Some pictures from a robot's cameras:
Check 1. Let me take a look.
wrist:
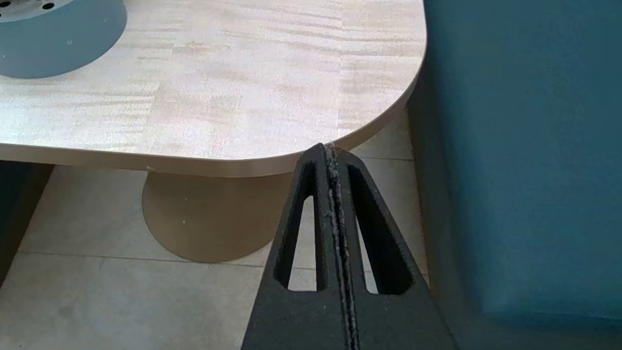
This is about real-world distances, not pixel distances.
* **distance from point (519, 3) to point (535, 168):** 15.2 in
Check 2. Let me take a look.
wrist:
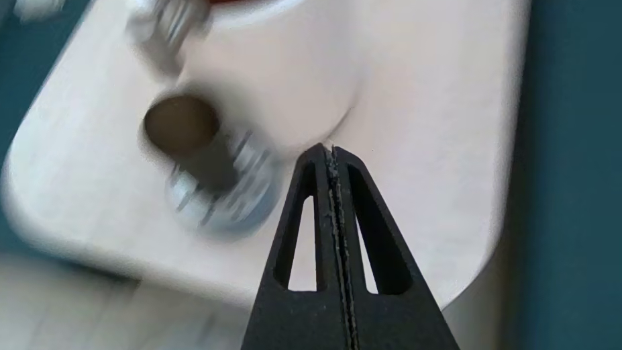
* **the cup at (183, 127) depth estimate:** 15.9 in
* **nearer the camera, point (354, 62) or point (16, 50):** point (354, 62)
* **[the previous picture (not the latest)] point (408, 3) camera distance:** 14.0 in
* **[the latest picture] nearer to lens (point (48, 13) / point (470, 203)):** point (470, 203)
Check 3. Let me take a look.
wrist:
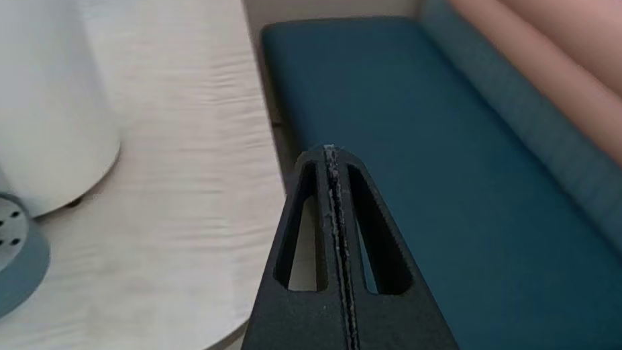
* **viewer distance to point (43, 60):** 14.6 in
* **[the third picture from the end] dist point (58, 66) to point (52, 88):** 0.7 in
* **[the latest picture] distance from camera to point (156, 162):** 20.3 in
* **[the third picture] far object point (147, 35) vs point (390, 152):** point (390, 152)
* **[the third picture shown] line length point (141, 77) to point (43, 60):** 10.6 in
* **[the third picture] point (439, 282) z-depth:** 31.0 in
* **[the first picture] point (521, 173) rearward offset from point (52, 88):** 14.1 in
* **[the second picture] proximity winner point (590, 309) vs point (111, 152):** point (111, 152)
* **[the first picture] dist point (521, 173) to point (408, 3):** 16.4 in
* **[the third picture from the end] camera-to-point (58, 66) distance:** 12.3 in
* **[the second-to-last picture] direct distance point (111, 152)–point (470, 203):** 18.2 in
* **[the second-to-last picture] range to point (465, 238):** 18.6 in
